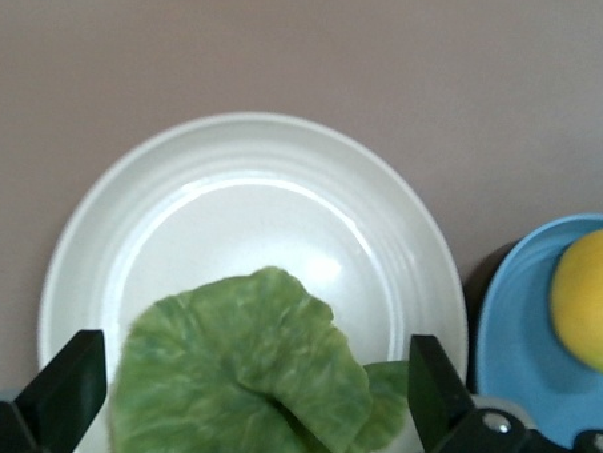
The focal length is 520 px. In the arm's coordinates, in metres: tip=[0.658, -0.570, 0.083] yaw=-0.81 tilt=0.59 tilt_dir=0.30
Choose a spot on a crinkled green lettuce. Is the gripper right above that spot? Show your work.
Crinkled green lettuce: at (240, 384)
Where the gripper would land: (221, 371)
Offset right in the picture: about 0.009 m
Offset up in the picture: about -0.005 m
Picture right, in the arm's axes = (cos(yaw), sin(yaw)) = (cos(-0.81), sin(-0.81)) = (0.689, -0.724)
Picture up, in the arm's axes = (-sin(yaw), cos(yaw)) = (0.724, 0.689)
Move = offset right * picture right + offset up * picture up = 0.009 * (0.689, -0.724) + (-0.005) * (0.724, 0.689) = (0.003, -0.010) m
Goal = tip + move = (0.658, -0.570) + (0.003, -0.010) = (0.661, -0.580) m
Length of the move = sqrt(0.003^2 + (-0.010)^2) = 0.010 m
Lined up (within 0.02 m)? 0.010 < 0.02, so yes
